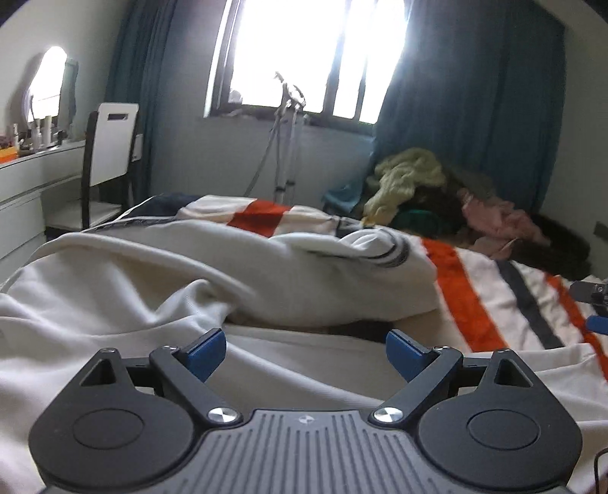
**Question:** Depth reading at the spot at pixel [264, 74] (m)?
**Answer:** about 1.50 meters

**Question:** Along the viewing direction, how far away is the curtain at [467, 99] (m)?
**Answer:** about 1.30 meters

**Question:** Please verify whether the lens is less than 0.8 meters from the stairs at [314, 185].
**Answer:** no stairs in view

